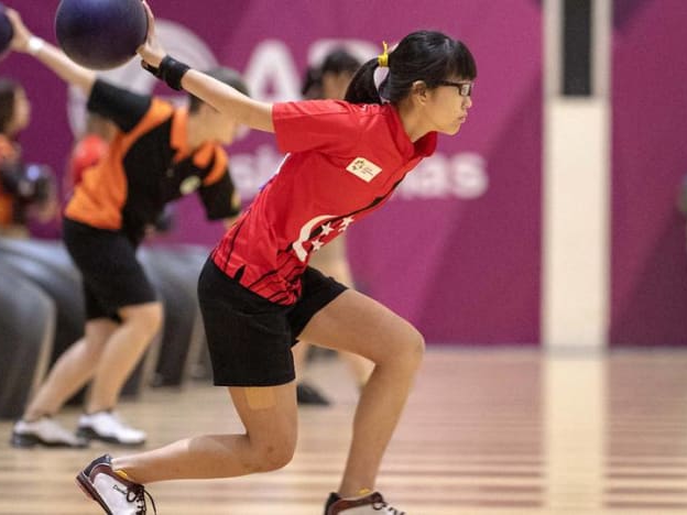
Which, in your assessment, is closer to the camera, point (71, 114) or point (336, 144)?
point (336, 144)

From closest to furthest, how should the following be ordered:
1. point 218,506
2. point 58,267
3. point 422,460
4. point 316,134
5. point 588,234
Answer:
1. point 316,134
2. point 218,506
3. point 422,460
4. point 58,267
5. point 588,234

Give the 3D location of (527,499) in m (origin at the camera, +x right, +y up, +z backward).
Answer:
(0.61, -0.80, -10.62)

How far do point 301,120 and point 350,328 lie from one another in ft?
3.01

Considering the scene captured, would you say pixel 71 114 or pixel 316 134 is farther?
pixel 71 114

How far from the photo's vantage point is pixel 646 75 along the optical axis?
1153 inches

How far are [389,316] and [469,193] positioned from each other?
2083cm

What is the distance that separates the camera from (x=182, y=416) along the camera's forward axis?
54.4 feet

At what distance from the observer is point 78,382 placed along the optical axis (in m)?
13.4

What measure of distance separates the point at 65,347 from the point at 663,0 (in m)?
13.3

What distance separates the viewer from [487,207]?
29.7 meters

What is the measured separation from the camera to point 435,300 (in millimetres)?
29825

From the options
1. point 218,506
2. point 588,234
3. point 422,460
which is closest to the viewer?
point 218,506

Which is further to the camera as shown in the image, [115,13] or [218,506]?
[218,506]

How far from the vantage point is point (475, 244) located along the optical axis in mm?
29683

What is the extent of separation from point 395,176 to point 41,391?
5.31 m

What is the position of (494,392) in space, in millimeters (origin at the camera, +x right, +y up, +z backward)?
(948, -845, -20059)

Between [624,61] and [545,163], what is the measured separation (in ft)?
3.91

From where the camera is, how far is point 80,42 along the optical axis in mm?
8362

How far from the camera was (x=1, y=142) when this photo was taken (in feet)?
63.2

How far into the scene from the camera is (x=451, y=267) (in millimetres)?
29747

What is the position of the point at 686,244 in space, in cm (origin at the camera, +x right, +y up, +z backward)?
(315, 12, -2938)

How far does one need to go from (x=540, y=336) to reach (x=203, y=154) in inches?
672
